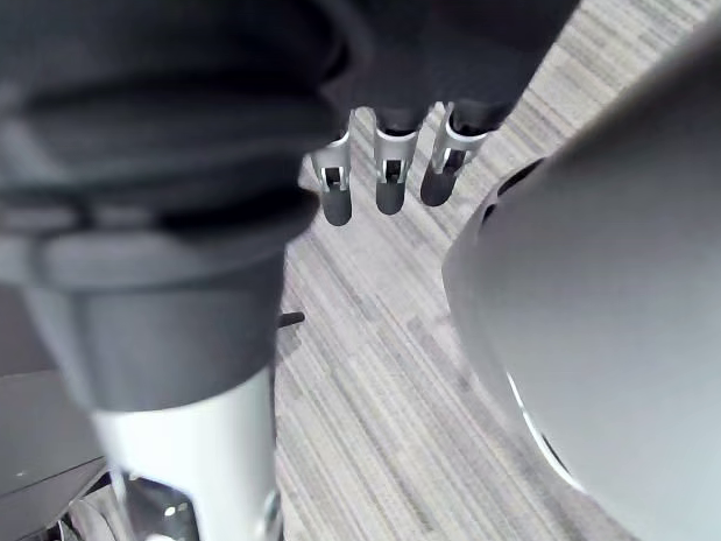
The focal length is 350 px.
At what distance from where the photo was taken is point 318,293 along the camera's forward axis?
2.647 ft

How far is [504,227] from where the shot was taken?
0.137 meters

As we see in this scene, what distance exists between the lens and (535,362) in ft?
0.385

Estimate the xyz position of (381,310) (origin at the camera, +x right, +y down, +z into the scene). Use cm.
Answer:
(4.4, 8.5, 74.0)

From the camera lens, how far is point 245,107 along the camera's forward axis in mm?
48

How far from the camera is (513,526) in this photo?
2.032ft

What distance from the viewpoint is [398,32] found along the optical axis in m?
0.066

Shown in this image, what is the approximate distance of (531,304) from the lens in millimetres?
117

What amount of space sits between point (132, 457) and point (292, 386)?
2.678ft

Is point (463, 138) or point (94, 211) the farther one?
point (463, 138)

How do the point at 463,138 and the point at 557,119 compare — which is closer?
the point at 463,138

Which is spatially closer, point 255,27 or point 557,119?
point 255,27

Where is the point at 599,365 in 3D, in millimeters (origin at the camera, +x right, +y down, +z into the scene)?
(65, 26, 98)

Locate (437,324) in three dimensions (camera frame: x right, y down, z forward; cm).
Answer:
(15.0, 10.6, 69.0)

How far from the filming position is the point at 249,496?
0.069 meters

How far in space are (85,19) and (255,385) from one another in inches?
2.27

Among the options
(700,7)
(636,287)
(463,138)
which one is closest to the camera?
(636,287)

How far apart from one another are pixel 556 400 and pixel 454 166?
95 millimetres

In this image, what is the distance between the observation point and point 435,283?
2.280 feet

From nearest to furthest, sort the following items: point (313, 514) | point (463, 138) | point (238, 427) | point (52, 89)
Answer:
1. point (52, 89)
2. point (238, 427)
3. point (463, 138)
4. point (313, 514)

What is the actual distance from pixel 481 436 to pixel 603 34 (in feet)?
2.360

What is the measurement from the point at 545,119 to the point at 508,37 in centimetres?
66.2

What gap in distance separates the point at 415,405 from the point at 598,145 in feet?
2.208
